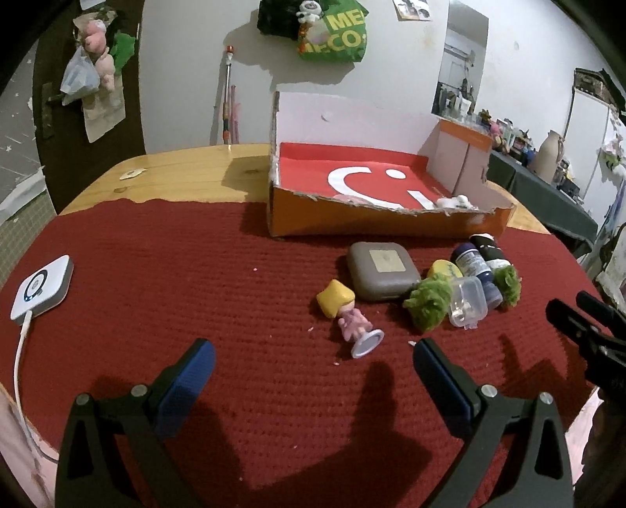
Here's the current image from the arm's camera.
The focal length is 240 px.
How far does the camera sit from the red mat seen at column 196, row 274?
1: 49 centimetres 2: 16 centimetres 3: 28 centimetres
2
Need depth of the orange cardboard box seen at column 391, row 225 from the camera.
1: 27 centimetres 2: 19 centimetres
2
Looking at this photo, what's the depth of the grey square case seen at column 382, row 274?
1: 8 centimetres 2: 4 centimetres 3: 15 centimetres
3
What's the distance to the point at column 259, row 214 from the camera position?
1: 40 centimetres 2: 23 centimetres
2
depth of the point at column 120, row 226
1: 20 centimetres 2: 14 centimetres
1
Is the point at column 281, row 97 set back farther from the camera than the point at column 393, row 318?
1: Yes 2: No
1
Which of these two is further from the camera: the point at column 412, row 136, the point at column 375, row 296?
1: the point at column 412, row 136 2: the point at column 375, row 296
1
